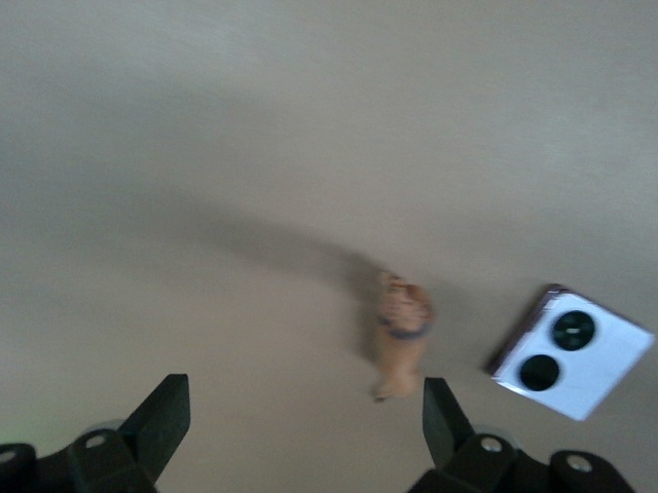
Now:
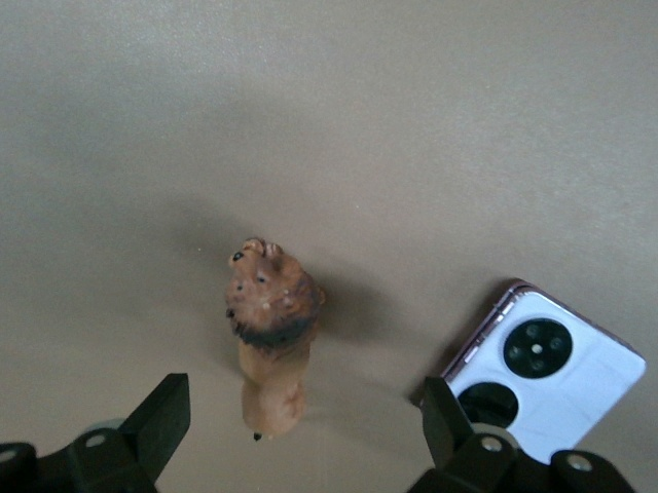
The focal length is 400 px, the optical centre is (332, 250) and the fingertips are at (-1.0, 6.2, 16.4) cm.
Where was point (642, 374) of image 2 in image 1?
[649, 344]
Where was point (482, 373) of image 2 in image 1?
[534, 348]
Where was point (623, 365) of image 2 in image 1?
[635, 339]
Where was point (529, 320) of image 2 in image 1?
[567, 312]
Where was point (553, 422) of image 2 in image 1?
[586, 379]
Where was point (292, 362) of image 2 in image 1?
[415, 345]
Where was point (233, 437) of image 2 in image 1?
[359, 401]
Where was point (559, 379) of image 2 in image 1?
[589, 350]
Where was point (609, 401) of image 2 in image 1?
[625, 362]
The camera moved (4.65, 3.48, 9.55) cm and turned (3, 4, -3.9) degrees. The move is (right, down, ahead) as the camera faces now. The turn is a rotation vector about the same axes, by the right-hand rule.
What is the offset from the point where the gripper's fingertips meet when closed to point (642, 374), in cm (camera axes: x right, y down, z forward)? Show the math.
In image 1: (649, 344)
Lens distortion: small
With the camera's turn undone = (649, 344) rotated by (-3, -4, 3.9) degrees = (603, 381)
Shift in x = 603 − 642 = -39 px
Pixels from centre = 603 − 332 = 271 px
Depth = (focal length × move right − pixels from centre × move ahead) / shift = (400 × 4.65 − 271 × 9.55) / (-39) = (1860 − 2588.05) / (-39) = -728.05 / (-39) = 18.7 cm
Right of the camera ≈ 14.7 cm
Down from the camera ≈ 5.9 cm
From the fingertips = (right, down, depth) − fingertips = (14.7, 5.9, 18.7) − (-1.0, 6.2, 16.4) = (15.7, -0.3, 2.3) cm
If I closed now, would that point be between the fingertips? no
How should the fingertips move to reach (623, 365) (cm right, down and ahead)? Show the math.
In image 1: (635, 339)
Lens distortion: small
With the camera's turn undone = (635, 339) rotated by (-3, -4, 3.9) degrees = (590, 375)
Shift in x = 590 − 623 = -33 px
Pixels from centre = 590 − 332 = 258 px
Depth = (focal length × move right − pixels from centre × move ahead) / shift = (400 × 4.65 − 258 × 9.55) / (-33) = (1860 − 2463.9) / (-33) = -603.9 / (-33) = 18.3 cm
Right of the camera ≈ 13.5 cm
Down from the camera ≈ 5.3 cm
From the fingertips = (right, down, depth) − fingertips = (13.5, 5.3, 18.3) − (-1.0, 6.2, 16.4) = (14.5, -0.9, 1.9) cm
If I closed now, would that point be between the fingertips? no
